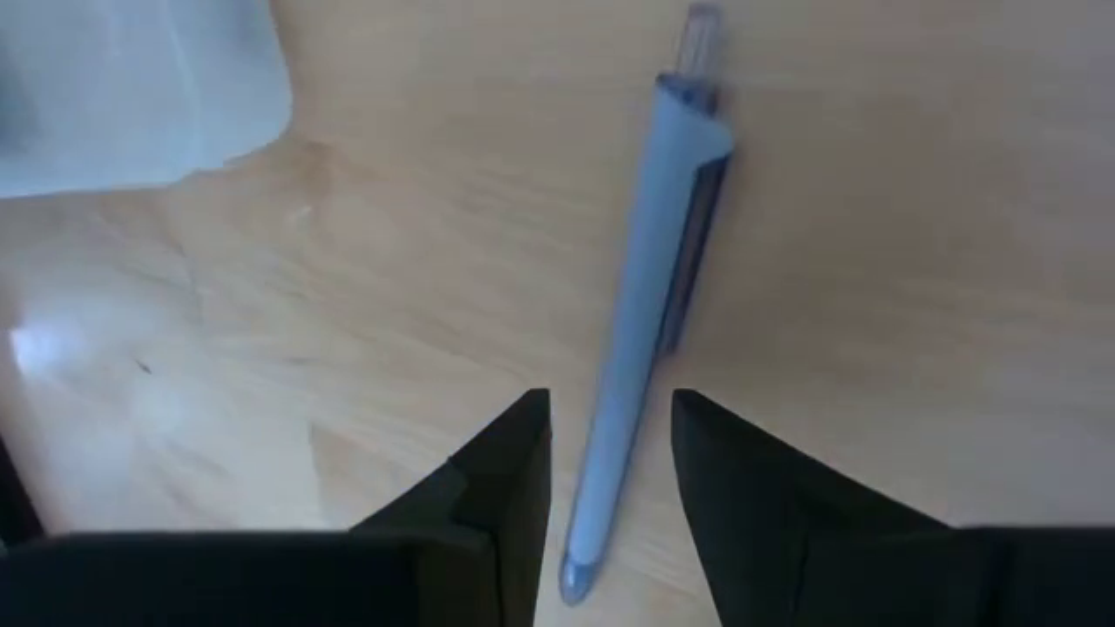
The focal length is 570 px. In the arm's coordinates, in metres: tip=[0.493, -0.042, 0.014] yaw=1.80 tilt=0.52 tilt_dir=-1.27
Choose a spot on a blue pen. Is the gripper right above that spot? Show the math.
Blue pen: pixel (687, 150)
Where the gripper would land: (635, 393)
Gap right in the image ≈ 0.007 m
Gap up in the image ≈ 0.049 m
Image right, in the arm's axes = (cos(yaw), sin(yaw)) = (cos(1.80), sin(1.80)) = (-0.227, 0.974)
Image up, in the arm's axes = (-sin(yaw), cos(yaw)) = (-0.974, -0.227)
Move = gap right · image right + gap up · image up = 0.007 · (-0.227, 0.974) + 0.049 · (-0.974, -0.227) = (-0.049, -0.004) m
Target = tip + move = (0.493, -0.042) + (-0.049, -0.004) = (0.444, -0.046) m
Distance to move = √((-0.049)² + (-0.004)²) = 0.049 m
Lined up (within 0.02 m)? 0.049 ≥ 0.02, so no
